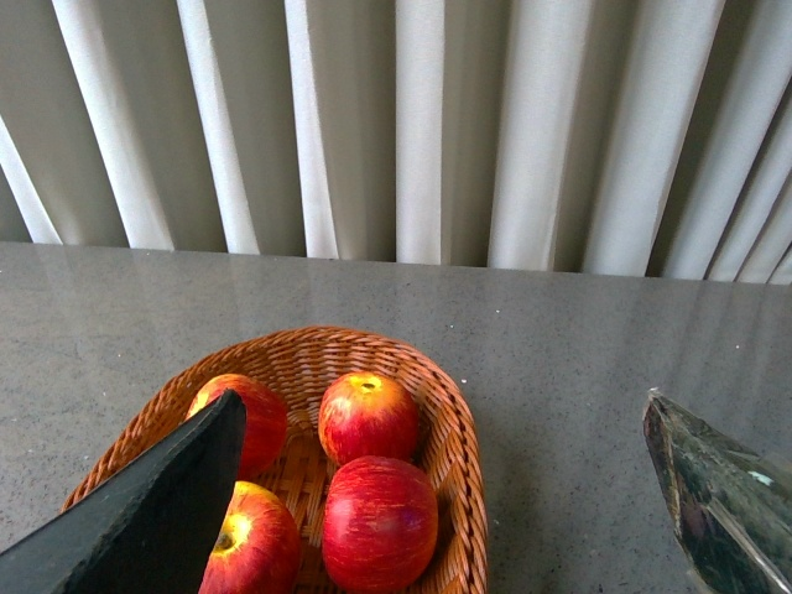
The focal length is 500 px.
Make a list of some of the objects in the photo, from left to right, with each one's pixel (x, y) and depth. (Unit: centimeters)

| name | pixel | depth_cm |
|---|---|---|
| red apple | [256, 548] | 24.3 |
| red apple | [266, 412] | 33.8 |
| brown wicker basket | [297, 364] | 43.0 |
| red apple | [360, 413] | 33.1 |
| red apple | [380, 525] | 25.2 |
| white curtain | [654, 137] | 56.9 |

